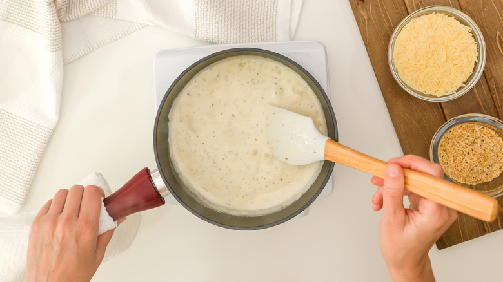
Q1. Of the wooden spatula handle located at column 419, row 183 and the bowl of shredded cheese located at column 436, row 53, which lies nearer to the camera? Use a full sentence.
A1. Checking the wooden spatula handle located at column 419, row 183 against the bowl of shredded cheese located at column 436, row 53, the one with less depth is the wooden spatula handle.

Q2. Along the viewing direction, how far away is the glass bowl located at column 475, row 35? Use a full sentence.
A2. The glass bowl located at column 475, row 35 has a depth from the camera of 63.4 cm.

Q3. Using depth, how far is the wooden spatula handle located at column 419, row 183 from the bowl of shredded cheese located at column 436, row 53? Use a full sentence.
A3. A straight line from the wooden spatula handle located at column 419, row 183 to the bowl of shredded cheese located at column 436, row 53 would be 24.8 cm long.

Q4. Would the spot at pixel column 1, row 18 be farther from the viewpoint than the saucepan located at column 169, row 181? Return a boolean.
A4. True

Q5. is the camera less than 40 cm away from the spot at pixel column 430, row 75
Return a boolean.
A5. False

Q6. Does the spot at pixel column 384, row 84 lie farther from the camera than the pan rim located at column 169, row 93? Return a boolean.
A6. True

